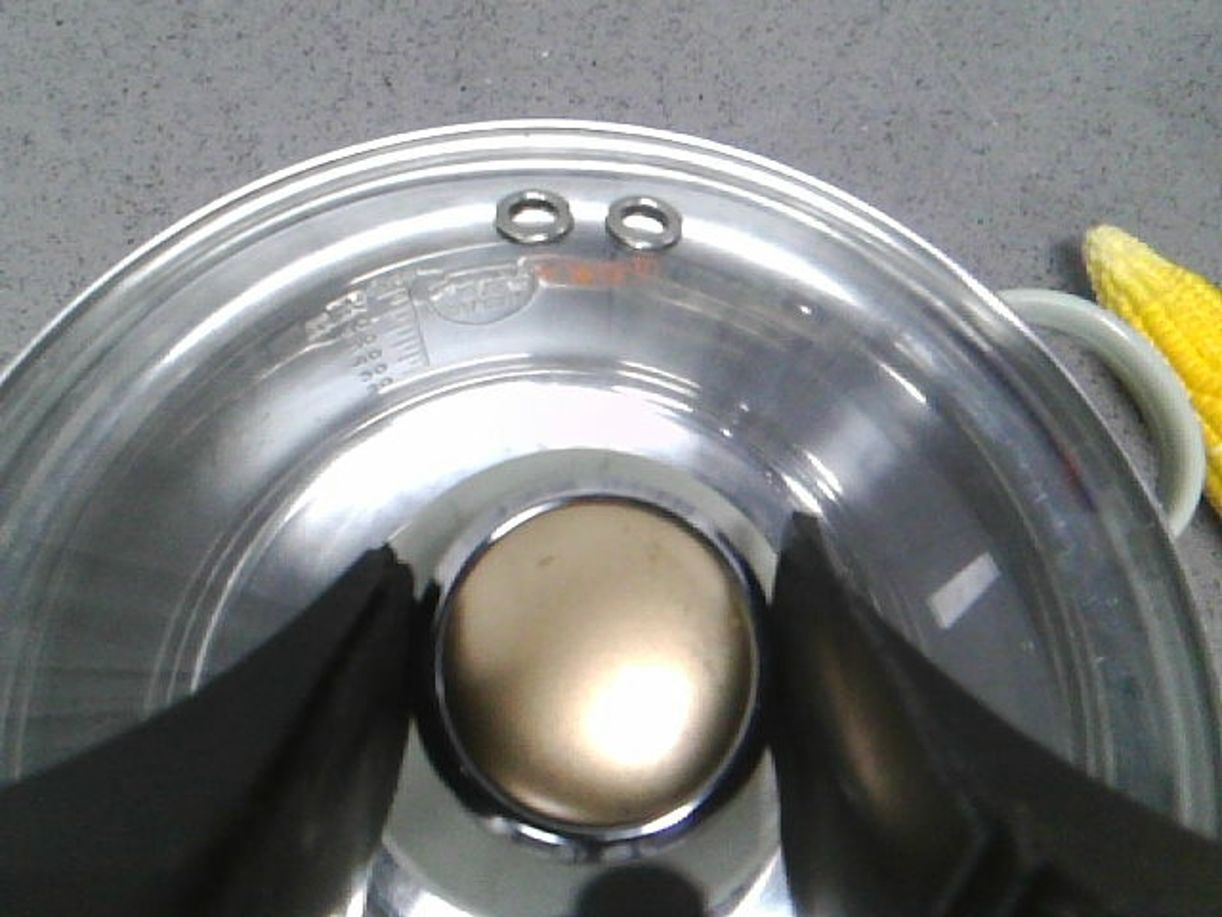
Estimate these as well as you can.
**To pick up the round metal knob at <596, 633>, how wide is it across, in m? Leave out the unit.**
0.037

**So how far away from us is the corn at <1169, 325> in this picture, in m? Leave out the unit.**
0.332

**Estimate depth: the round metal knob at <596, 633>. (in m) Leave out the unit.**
0.108

